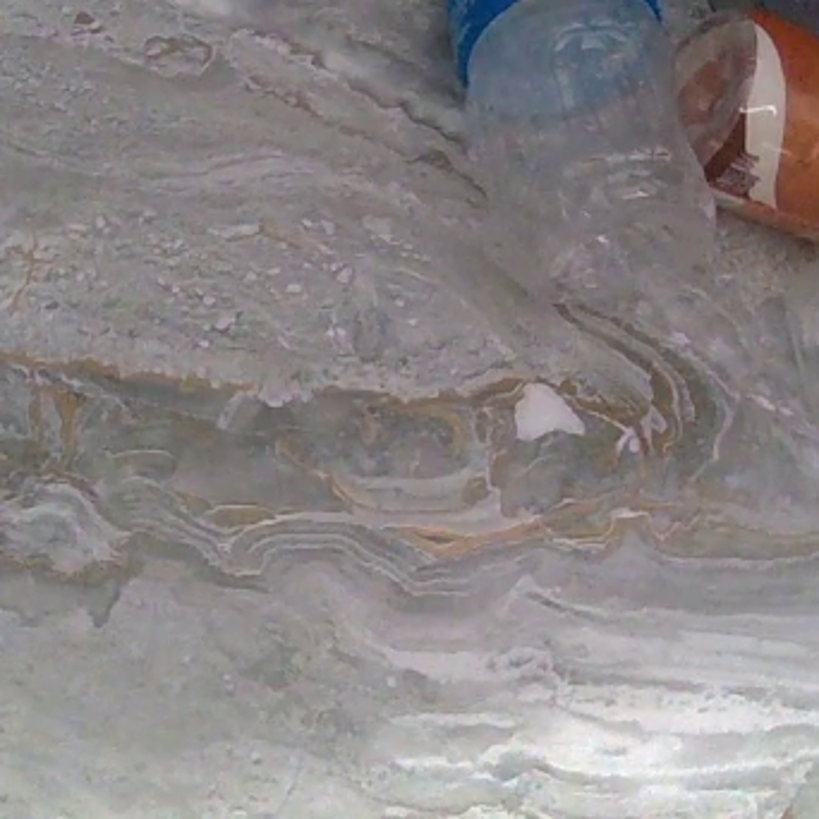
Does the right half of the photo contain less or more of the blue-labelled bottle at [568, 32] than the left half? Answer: More.
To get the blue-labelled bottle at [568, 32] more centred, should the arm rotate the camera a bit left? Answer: No.
